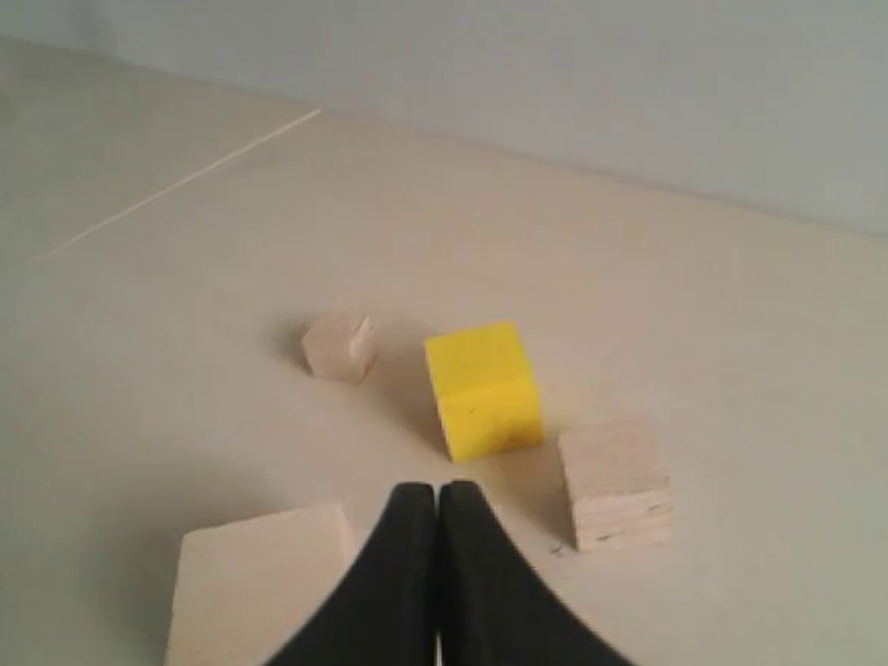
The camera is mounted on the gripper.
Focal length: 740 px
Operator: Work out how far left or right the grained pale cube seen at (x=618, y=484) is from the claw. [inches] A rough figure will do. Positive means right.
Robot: 4
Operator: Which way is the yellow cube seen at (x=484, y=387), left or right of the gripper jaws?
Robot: right
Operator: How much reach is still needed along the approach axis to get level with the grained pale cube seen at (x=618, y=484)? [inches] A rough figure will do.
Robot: 9
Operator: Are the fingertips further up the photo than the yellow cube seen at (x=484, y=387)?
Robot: no
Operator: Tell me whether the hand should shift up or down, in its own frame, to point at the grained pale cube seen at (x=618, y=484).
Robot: down
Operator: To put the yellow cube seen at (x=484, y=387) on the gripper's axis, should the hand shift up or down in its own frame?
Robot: down
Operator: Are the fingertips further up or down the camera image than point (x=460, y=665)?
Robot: up
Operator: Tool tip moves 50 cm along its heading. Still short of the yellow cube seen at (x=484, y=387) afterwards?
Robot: no
